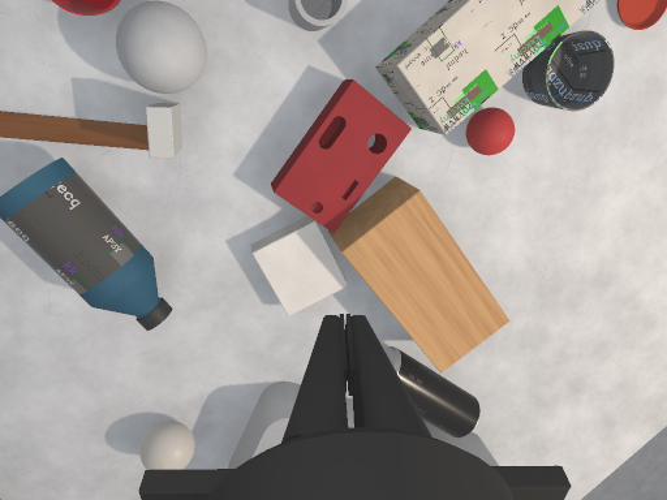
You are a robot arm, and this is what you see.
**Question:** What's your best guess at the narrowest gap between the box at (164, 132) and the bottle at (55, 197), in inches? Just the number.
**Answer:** 2.5

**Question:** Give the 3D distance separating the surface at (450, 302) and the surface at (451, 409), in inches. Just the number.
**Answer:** 5.6

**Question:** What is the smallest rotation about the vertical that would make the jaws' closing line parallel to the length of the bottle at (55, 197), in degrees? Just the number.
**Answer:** 56

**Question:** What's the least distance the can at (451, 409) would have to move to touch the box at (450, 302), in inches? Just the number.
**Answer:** 0.6

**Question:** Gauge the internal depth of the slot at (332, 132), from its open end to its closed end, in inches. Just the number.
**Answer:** 0.9

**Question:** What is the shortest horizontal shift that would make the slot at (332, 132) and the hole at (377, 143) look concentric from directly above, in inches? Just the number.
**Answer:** 1.7

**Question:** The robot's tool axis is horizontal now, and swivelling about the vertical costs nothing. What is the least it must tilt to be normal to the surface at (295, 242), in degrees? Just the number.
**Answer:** 90

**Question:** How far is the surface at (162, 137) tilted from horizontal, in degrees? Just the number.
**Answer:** 0

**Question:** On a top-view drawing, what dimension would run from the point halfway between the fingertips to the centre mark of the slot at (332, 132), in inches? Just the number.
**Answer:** 2.5

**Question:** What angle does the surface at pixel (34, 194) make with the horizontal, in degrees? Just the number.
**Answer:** 19

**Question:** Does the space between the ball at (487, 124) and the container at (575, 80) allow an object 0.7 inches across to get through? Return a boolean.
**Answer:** True

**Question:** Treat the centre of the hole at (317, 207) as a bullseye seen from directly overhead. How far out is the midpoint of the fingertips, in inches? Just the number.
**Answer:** 1.7

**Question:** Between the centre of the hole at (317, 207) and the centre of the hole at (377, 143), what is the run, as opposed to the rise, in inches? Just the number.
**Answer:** 3.1

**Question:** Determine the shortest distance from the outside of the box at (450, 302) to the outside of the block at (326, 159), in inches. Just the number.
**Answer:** 0.3

